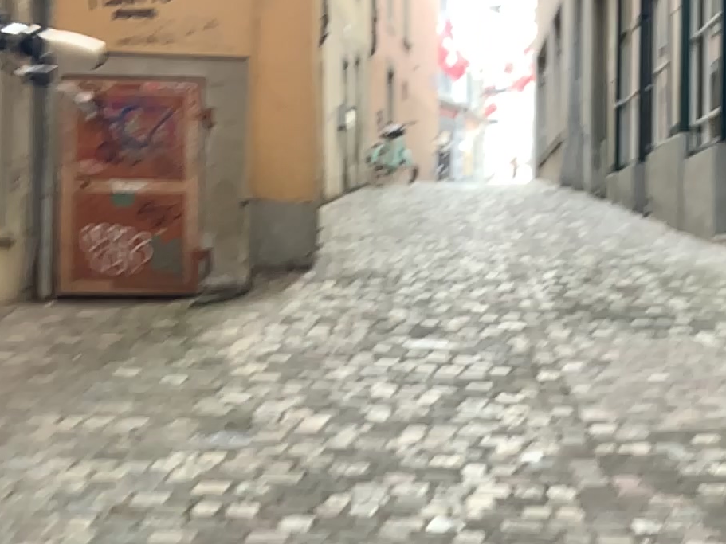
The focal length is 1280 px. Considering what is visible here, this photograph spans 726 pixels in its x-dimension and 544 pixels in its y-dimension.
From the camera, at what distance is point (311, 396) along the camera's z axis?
4.52m

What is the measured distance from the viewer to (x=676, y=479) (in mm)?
3449

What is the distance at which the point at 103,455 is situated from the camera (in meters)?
3.68

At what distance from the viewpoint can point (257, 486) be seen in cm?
340

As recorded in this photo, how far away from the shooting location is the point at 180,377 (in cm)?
481

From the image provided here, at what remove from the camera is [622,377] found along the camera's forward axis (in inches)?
186
